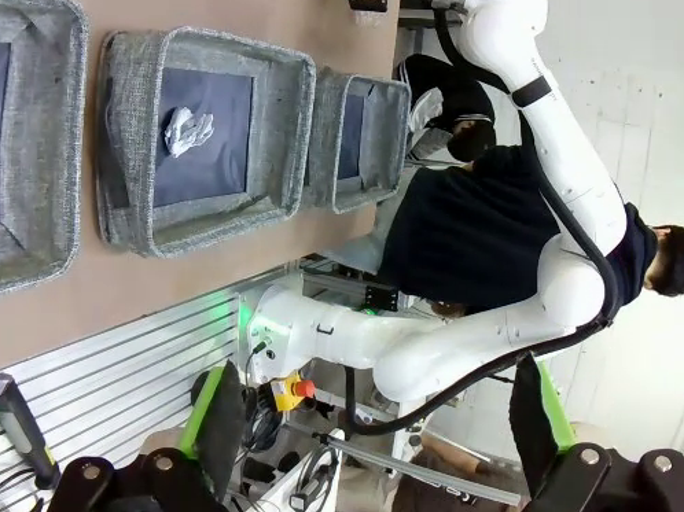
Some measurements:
Query: Can you tell how far the surface at (151, 63) is from the camera?
a) 704 millimetres
b) 387 millimetres
Result: b
Query: Seen from the camera, which is farther off, the surface at (306, 100) or the surface at (11, 69)?
a) the surface at (306, 100)
b) the surface at (11, 69)
Result: a
Query: I want to know how far the surface at (673, 321) is from the camera.
a) 2949 millimetres
b) 1764 millimetres
c) 4930 millimetres
d) 8243 millimetres
Result: a
Query: The surface at (631, 107) — depth?
a) 2945 millimetres
b) 708 millimetres
c) 1831 millimetres
d) 1138 millimetres
Result: a
Query: Tell me: the surface at (294, 66) or the surface at (165, 372), which is nearer the camera?
a) the surface at (165, 372)
b) the surface at (294, 66)
Result: b
Query: What is the distance between the surface at (631, 107) and the surface at (11, 69), measured point to point?
a) 3578 millimetres
b) 2517 millimetres
c) 1770 millimetres
d) 5088 millimetres
Result: a
Query: Estimate the distance that separates the surface at (151, 63) and the surface at (294, 66).
a) 127 millimetres
b) 589 millimetres
c) 274 millimetres
Result: c
